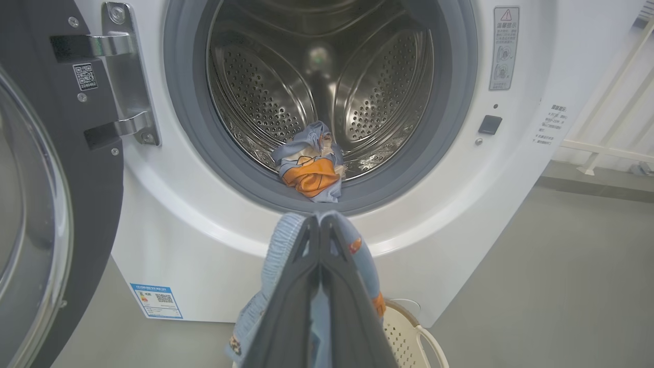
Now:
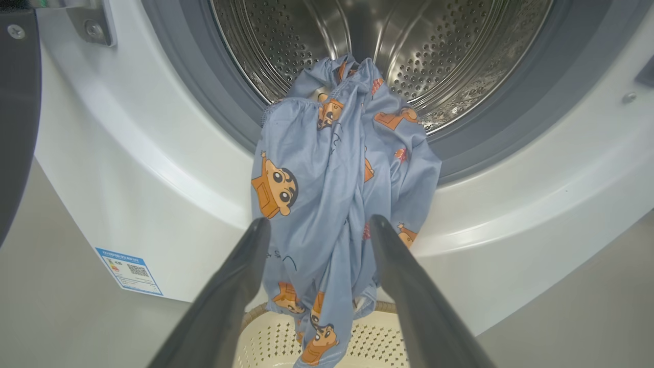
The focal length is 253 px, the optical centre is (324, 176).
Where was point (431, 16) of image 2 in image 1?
[373, 73]
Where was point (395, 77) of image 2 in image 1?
[352, 120]
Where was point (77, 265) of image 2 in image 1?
[108, 303]
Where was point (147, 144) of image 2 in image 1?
[180, 202]
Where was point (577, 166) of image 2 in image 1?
[460, 185]
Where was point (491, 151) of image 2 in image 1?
[404, 183]
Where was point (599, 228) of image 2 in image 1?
[486, 222]
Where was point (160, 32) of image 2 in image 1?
[192, 135]
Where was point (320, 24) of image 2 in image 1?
[287, 88]
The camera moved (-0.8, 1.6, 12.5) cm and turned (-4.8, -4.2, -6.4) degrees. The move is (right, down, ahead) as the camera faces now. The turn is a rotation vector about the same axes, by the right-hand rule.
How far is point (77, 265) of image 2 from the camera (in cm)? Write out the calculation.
Same point in image 1: (108, 303)
Lens distortion: too large to triangulate
Depth ≈ 37.4 cm
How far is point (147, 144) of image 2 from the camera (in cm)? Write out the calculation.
Same point in image 1: (180, 202)
Lens distortion: small
Without the rotation = (180, 202) rotated by (4.8, 4.2, 6.4) degrees = (203, 166)
Parallax in x = 203 - 147 = 56 px
Pixels from centre = 203 - 324 = -121 px
Depth = (focal length * move right - pixels from centre * move ahead) / parallax = (253 * (-0.8) - (-121) * 12.5) / 56 = (-202.4 - (-1512.5)) / 56 = 1310.1 / 56 = 23.4 cm
